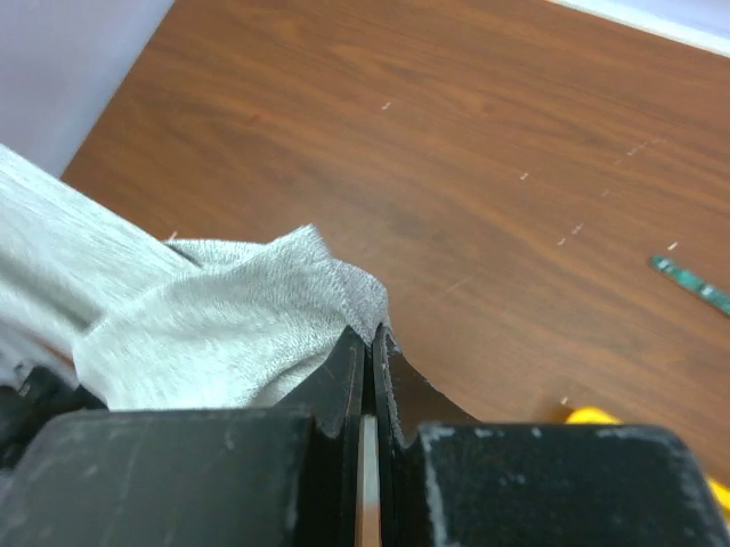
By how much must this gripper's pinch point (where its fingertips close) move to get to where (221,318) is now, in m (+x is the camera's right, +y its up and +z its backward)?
(-0.059, 0.003, -0.027)

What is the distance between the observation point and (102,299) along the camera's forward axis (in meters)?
0.20

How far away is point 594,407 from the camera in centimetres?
44.4

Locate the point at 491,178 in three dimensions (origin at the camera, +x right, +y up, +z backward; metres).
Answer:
(0.133, 0.117, -0.512)

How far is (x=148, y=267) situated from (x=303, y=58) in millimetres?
507

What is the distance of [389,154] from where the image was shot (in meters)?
0.54

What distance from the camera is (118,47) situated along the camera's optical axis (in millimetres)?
661

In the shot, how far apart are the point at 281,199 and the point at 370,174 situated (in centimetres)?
11.6

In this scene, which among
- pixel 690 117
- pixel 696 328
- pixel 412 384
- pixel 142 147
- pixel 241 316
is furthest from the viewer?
pixel 142 147

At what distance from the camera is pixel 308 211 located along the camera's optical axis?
0.55 meters

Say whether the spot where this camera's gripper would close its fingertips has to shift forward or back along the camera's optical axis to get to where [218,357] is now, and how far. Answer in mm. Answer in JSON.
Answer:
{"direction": "forward", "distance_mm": 34}

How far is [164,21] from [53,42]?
0.15 metres

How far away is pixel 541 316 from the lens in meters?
0.47

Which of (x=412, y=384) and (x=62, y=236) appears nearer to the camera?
(x=412, y=384)

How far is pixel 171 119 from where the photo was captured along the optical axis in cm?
62.5

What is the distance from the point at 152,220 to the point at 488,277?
1.454 ft

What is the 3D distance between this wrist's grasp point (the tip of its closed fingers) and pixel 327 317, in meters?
0.02

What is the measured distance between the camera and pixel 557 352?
462 mm

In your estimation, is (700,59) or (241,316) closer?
(241,316)

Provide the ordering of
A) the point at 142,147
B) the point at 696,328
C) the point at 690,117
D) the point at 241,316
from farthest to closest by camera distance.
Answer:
the point at 142,147
the point at 690,117
the point at 696,328
the point at 241,316

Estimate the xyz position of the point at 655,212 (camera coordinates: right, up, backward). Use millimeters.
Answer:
(296, 72, -468)

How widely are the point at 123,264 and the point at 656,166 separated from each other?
0.51m

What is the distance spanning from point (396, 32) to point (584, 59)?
0.23 metres

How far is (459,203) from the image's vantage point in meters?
0.51

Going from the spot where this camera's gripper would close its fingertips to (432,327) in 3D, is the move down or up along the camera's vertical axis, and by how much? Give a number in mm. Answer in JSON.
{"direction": "down", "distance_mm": 34}

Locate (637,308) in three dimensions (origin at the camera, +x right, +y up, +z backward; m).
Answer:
(0.268, -0.028, -0.454)
